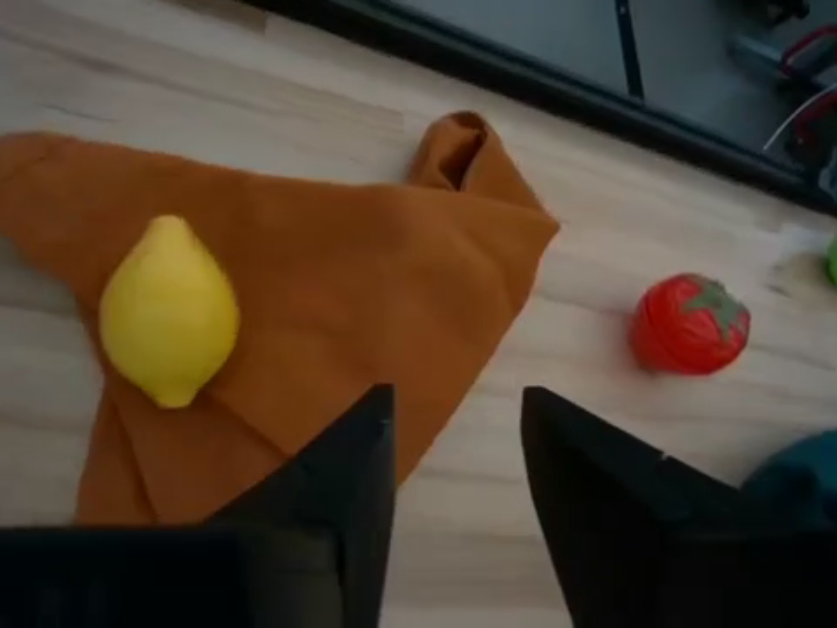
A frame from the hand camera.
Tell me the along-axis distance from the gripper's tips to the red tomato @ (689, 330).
Approximately 16.3 cm.
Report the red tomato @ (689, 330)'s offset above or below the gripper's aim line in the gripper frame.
Move 4.4 cm down.
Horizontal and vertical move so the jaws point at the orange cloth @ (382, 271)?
It needs 2.0 cm left and 0.0 cm up.
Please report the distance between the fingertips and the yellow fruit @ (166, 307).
Roughly 11.5 cm.
